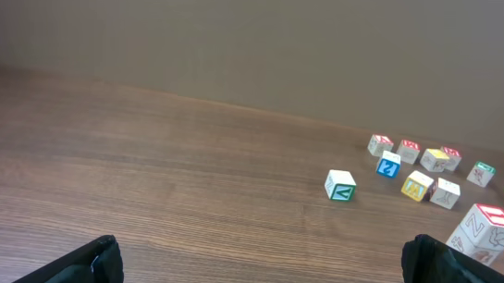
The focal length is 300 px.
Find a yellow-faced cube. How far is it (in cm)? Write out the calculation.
Position in the image: (417, 184)
Edges: (410, 196), (423, 174)
Size in the image = √((423 − 410)² + (196 − 174)²) = 26 px
True size ≈ 3.8 cm
Depth = focal length × true size / size in the image = 300 × 3.8 / 26 = 43.8 cm
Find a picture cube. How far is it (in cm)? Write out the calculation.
Position in the image: (338, 185)
Edges: (325, 183), (355, 187)
Size in the image = √((355 − 325)² + (187 − 183)²) = 30 px
True size ≈ 4.1 cm
Depth = focal length × true size / size in the image = 300 × 4.1 / 30 = 41.0 cm
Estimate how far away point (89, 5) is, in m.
0.54
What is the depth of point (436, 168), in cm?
52.4
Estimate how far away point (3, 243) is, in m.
0.27
